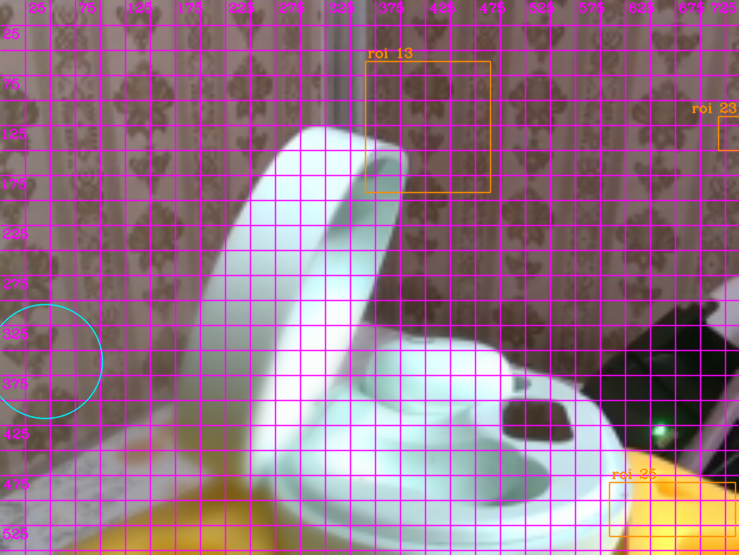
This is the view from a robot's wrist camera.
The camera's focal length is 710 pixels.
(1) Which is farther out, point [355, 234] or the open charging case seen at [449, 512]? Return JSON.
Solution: {"estimate": "point [355, 234]"}
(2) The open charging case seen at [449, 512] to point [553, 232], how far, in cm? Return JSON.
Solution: {"estimate_cm": 76.9}
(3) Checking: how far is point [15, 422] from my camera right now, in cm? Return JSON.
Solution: {"estimate_cm": 64.4}
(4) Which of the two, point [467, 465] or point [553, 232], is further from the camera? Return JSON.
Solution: {"estimate": "point [553, 232]"}
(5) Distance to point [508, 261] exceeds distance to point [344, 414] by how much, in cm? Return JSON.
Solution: {"estimate_cm": 76.2}
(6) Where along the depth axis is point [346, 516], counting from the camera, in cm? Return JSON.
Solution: {"estimate_cm": 6.5}
